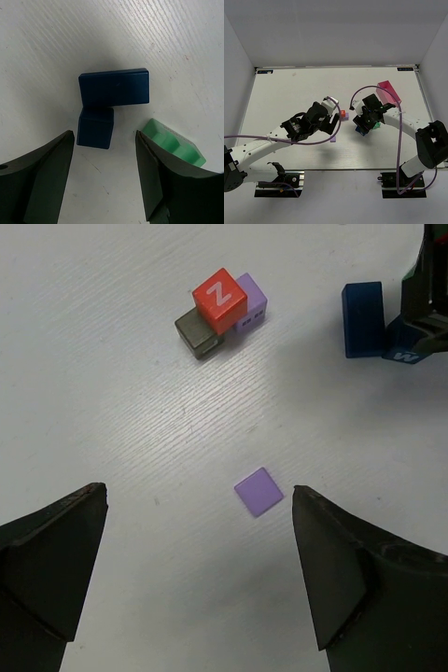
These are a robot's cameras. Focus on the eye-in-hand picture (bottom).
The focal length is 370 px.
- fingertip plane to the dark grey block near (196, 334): 17.6 cm
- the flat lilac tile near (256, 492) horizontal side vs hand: right
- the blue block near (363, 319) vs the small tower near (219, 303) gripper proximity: the small tower
